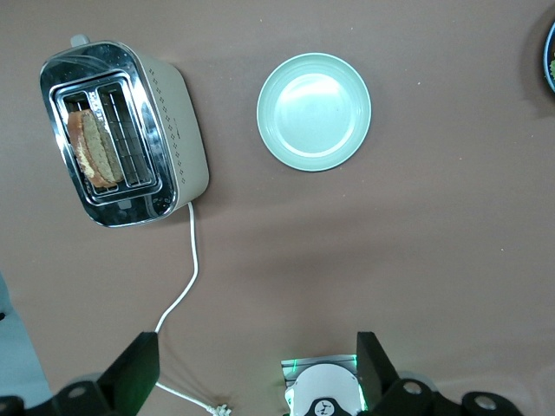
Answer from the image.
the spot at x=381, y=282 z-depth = 0.68 metres
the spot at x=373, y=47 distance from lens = 0.57 metres
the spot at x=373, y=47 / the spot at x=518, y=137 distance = 0.30 metres
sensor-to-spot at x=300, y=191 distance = 0.64 metres
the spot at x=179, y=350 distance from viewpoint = 0.76 metres
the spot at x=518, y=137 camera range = 0.59 metres
